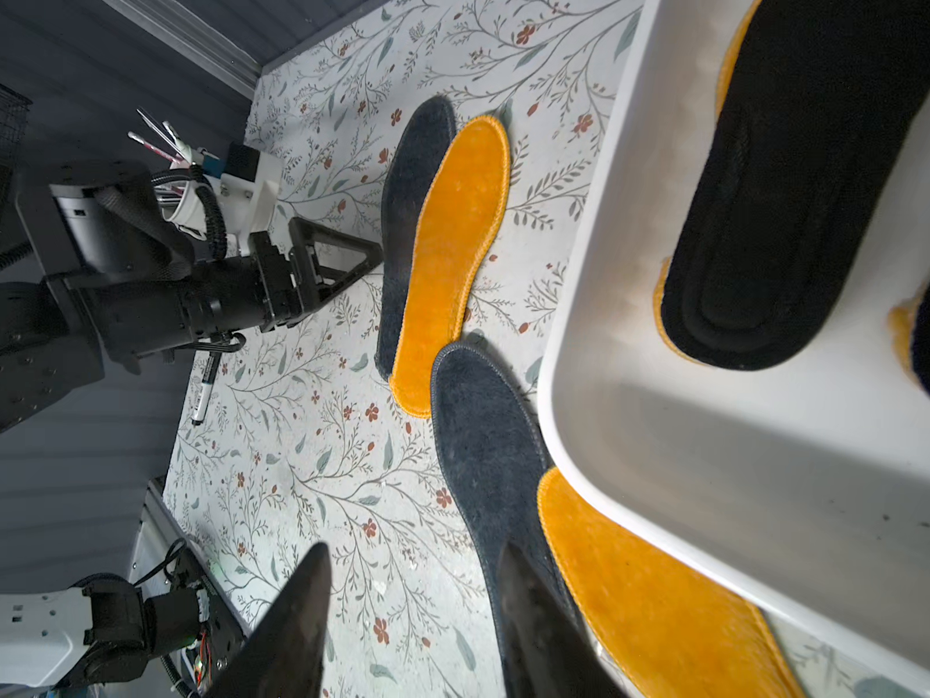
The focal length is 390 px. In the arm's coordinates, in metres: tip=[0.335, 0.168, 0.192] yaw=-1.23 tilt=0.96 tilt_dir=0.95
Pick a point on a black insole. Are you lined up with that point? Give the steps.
Black insole: at (839, 64)
Spot straight below the gripper: (615, 505)
Gap right in the picture: about 0.126 m
Gap up in the picture: about 0.188 m
Picture right, in the arm's axes = (cos(yaw), sin(yaw)) = (cos(-1.23), sin(-1.23)) = (0.334, -0.942)
Picture up, in the arm's axes = (-sin(yaw), cos(yaw)) = (0.942, 0.334)
Move = gap right * picture right + gap up * picture up = 0.126 * (0.334, -0.942) + 0.188 * (0.942, 0.334) = (0.219, -0.056) m
New position = tip + move = (0.335, 0.168) + (0.219, -0.056) = (0.554, 0.112) m
Distance to move = sqrt(0.219^2 + (-0.056)^2) = 0.226 m
Lined up (within 0.02 m)? 0.226 >= 0.02, so no
